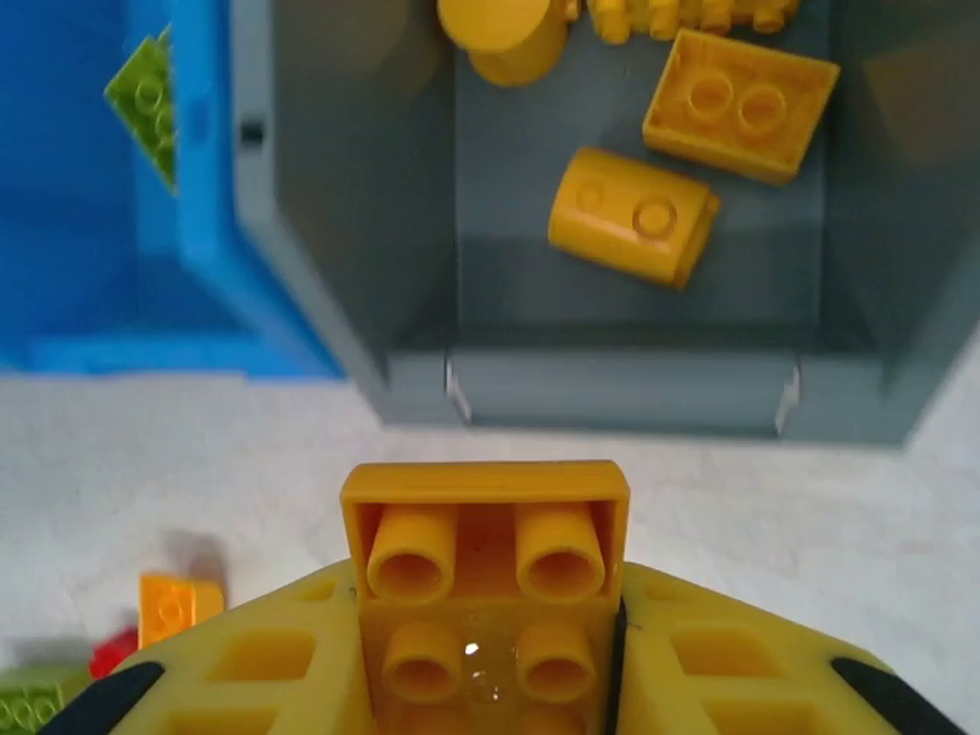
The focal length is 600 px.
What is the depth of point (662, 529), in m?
0.22
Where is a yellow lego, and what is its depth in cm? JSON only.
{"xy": [737, 106], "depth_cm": 17.9}
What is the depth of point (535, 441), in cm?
23.4
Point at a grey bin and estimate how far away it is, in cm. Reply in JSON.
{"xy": [395, 184], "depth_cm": 18.0}
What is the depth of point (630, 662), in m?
0.07
